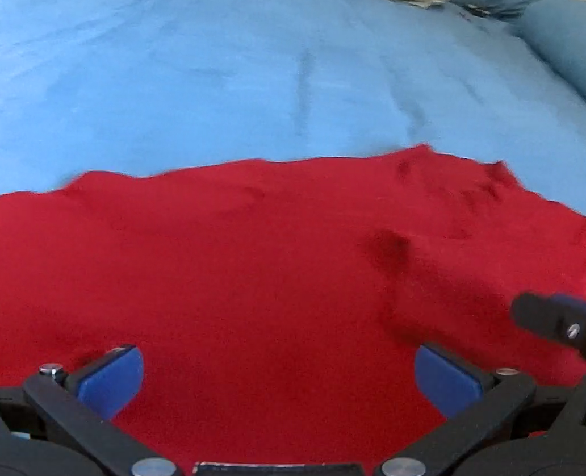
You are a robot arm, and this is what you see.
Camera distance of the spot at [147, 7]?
53.9 cm

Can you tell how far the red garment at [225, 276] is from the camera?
21.2 cm

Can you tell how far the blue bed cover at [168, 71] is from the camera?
38.5 cm

